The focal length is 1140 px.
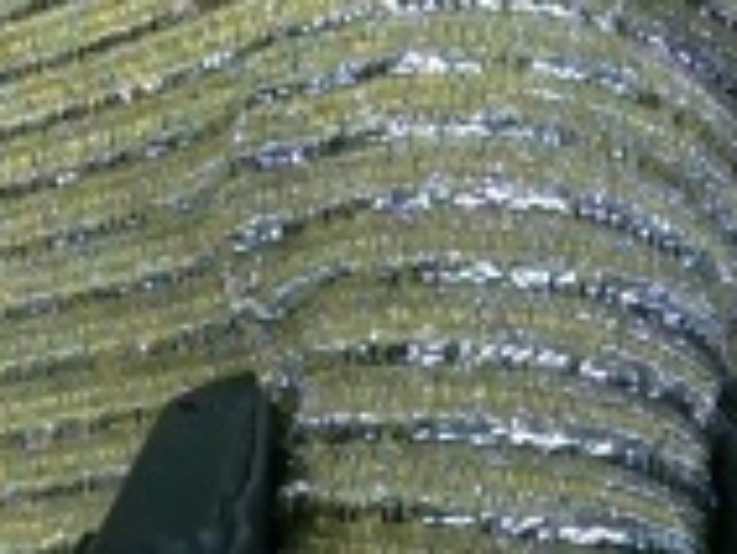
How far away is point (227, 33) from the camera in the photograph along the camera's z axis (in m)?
0.106

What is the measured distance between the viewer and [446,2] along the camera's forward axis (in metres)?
0.099

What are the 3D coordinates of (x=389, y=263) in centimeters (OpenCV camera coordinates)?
(0.2, -0.1, 9.1)

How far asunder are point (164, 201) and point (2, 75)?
26mm

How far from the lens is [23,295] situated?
11.6cm

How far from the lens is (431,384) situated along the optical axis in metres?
0.087

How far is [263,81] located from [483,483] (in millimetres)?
41

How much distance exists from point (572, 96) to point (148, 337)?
0.146ft

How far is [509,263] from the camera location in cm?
8.9

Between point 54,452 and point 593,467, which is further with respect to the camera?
point 54,452

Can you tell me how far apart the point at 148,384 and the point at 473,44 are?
1.68 inches

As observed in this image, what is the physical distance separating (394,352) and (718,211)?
1.25 inches

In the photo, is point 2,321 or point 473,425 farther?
point 2,321

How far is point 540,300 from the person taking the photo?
3.47 inches

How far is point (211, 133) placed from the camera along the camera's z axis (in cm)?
10.6

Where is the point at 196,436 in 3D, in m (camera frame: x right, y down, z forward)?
(-0.013, 0.012, 0.086)

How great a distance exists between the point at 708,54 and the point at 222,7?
0.143 feet

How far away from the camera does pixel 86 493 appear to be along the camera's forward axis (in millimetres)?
108

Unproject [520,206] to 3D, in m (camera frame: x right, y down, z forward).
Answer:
(0.012, -0.005, 0.091)

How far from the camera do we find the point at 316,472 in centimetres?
8.8
